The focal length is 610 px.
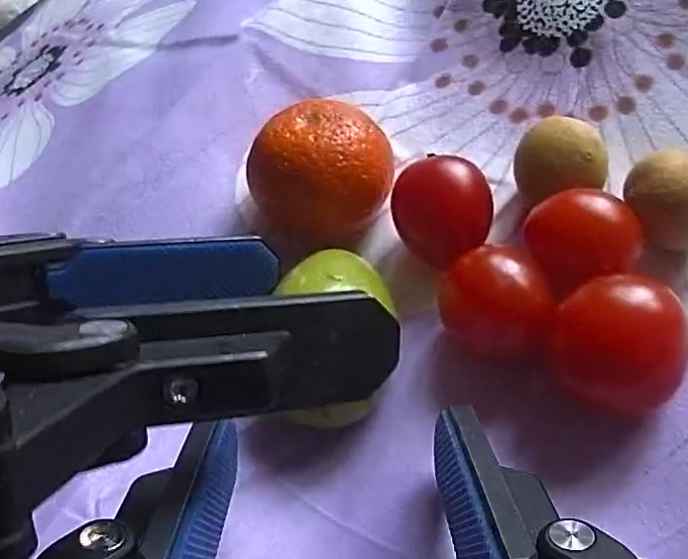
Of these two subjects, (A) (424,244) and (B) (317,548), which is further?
(A) (424,244)

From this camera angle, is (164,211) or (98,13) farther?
(98,13)

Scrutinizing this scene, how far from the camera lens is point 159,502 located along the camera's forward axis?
0.087 m

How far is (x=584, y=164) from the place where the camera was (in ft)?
0.480

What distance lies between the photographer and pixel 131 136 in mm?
204

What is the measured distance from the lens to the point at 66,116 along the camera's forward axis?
0.892 feet

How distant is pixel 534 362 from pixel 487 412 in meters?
0.017

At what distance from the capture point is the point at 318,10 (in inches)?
8.48

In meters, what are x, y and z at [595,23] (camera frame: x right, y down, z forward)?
(0.084, -0.085, 0.178)

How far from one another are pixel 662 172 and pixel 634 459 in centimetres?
6.8

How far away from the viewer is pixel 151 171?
7.45 inches

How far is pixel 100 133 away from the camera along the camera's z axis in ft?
0.754

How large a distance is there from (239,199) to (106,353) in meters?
0.118

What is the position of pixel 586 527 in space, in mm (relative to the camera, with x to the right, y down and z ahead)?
(35, 36, 78)

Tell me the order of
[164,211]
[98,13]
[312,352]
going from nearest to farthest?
[312,352] < [164,211] < [98,13]

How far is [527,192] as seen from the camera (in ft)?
0.522

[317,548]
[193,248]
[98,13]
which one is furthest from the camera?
[98,13]

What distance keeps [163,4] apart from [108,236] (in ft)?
0.632

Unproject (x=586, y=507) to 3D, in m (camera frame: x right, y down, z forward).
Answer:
(0.051, 0.049, 0.116)

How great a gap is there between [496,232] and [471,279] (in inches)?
1.39

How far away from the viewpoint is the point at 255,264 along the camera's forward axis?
156 millimetres

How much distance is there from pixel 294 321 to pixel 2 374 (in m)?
0.046
